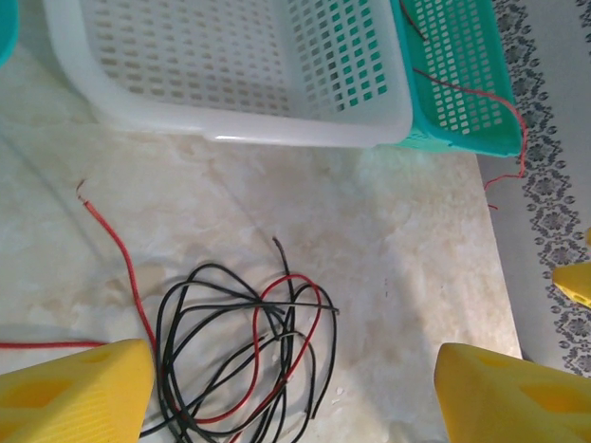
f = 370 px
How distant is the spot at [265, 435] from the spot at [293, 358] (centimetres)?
6.4 centimetres
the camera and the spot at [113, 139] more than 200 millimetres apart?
yes
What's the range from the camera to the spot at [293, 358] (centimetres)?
32.1 centimetres
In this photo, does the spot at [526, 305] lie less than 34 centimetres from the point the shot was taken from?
no
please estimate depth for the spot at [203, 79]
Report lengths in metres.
0.307 metres
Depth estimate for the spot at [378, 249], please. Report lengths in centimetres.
42.4 centimetres
